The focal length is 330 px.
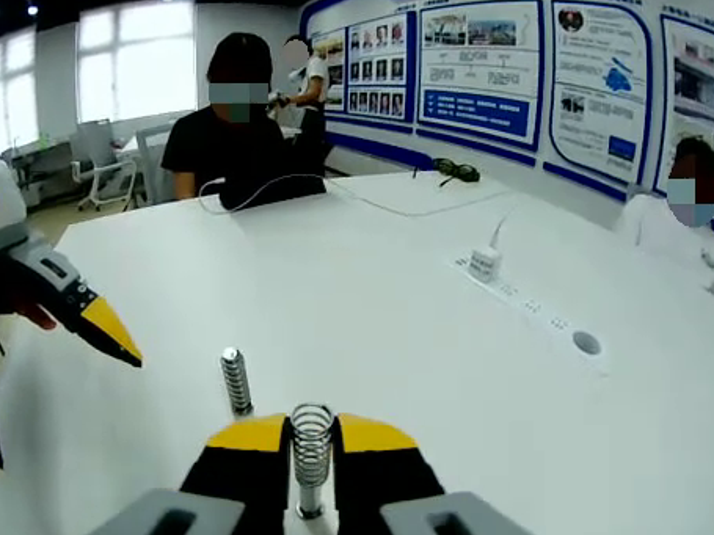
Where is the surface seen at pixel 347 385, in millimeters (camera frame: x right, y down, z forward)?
(-6, 93, 251)

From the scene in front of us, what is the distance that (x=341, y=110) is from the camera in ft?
11.740

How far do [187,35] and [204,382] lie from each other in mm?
4897

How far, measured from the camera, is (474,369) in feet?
0.900

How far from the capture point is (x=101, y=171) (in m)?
1.527

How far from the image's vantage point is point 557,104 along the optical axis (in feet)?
5.222

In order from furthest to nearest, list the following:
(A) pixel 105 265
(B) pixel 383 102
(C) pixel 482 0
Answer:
1. (B) pixel 383 102
2. (C) pixel 482 0
3. (A) pixel 105 265

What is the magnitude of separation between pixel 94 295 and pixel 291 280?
246 mm

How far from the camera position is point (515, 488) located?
168 mm

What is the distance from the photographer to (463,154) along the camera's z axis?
7.852ft

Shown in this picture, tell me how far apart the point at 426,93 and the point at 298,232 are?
2.535 metres

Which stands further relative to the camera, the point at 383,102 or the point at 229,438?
the point at 383,102

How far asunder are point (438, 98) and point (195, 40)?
343.4 centimetres

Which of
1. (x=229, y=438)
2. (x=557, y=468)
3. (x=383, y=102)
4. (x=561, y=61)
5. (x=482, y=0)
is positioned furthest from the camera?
(x=383, y=102)

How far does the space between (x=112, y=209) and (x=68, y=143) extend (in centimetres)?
152.8

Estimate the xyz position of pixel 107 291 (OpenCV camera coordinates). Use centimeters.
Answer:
(-30.6, 3.1, 32.4)

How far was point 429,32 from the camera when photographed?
220.4 centimetres

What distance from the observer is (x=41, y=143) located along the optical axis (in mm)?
2604

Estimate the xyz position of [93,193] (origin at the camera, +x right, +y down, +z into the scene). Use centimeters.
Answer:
(-165.4, -47.1, 157.2)

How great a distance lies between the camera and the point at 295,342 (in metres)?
0.290

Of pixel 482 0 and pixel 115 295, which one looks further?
pixel 482 0

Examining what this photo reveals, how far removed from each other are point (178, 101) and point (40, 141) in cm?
209.3

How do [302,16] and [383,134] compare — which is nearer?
[383,134]
